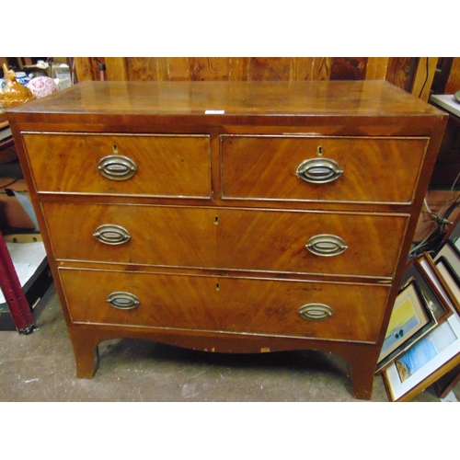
camera depth of the drawer front at pixel <227, 238> ... 1.34 m
the dark wooden furniture at pixel <229, 213> distance from viewpoint ... 1.31 m
nearer of the point at <451, 156> and the point at <193, 128> ... the point at <193, 128>
depth at the point at <254, 282> ... 1.39 m
the point at <65, 274> range from camera ... 1.44 m
